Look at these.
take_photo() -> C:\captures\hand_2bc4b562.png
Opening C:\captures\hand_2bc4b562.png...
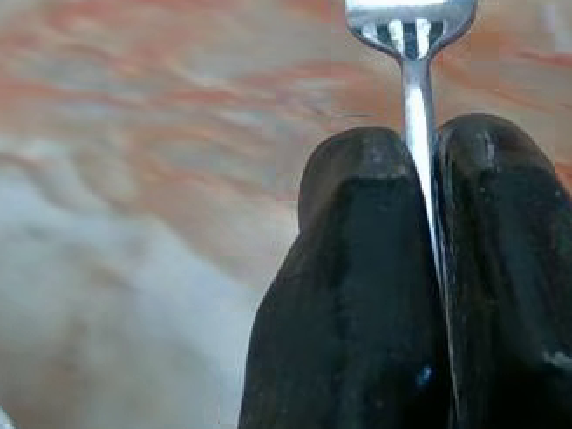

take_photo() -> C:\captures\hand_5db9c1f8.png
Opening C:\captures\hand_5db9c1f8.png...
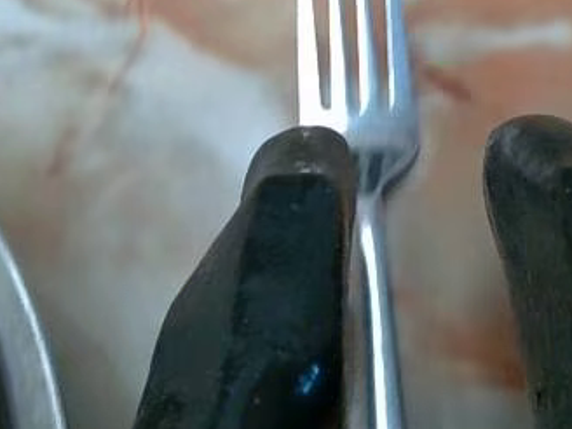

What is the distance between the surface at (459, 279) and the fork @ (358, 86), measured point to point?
Just about 1.8 inches.
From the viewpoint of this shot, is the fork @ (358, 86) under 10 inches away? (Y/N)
Y
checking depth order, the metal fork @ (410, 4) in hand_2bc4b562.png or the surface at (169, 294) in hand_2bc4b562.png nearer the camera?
The metal fork @ (410, 4) in hand_2bc4b562.png, I think.
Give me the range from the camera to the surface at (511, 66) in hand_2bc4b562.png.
9.0 inches or so.
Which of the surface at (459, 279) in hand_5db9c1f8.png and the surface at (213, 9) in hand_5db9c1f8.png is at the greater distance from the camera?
That's the surface at (213, 9) in hand_5db9c1f8.png.
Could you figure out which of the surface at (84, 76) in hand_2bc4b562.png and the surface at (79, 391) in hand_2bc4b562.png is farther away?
The surface at (84, 76) in hand_2bc4b562.png is more distant.
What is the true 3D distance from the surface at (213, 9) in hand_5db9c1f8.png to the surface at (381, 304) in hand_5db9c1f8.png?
I'd say 3.4 inches.
